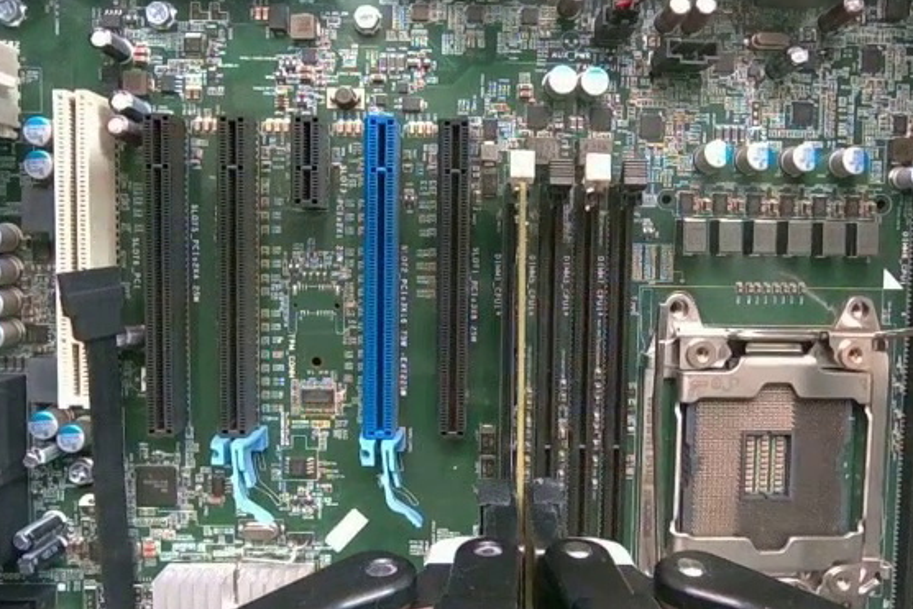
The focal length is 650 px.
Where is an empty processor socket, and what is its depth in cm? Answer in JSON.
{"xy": [769, 440], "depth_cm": 19.5}
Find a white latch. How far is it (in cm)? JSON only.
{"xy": [524, 168], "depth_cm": 17.1}
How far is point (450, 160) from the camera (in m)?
0.179
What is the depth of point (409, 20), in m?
0.187
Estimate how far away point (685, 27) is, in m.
0.187
